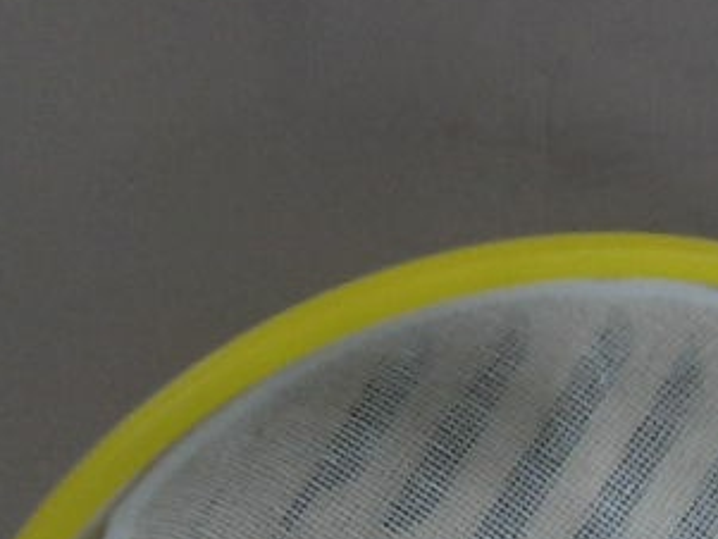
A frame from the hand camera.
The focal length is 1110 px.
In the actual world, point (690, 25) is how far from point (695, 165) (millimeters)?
Around 29 millimeters.
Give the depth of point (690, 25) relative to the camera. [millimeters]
Around 227 millimeters.
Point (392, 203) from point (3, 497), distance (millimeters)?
Around 97 millimeters.
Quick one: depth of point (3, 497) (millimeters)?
Around 232 millimeters.
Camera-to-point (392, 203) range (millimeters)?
Around 229 millimeters.
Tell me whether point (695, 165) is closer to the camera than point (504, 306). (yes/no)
No.
